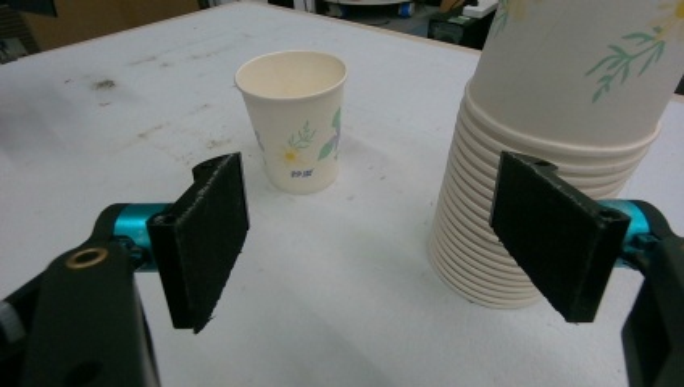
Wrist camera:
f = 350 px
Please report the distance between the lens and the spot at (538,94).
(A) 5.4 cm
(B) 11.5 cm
(B)
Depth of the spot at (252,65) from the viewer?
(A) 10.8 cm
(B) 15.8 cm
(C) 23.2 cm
(C)
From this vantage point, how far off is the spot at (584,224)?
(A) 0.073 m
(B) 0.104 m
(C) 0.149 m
(A)
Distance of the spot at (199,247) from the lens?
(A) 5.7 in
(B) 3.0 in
(B)
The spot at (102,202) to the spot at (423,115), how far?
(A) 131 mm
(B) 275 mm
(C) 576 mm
(B)
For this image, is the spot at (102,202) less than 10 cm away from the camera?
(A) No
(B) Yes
(A)
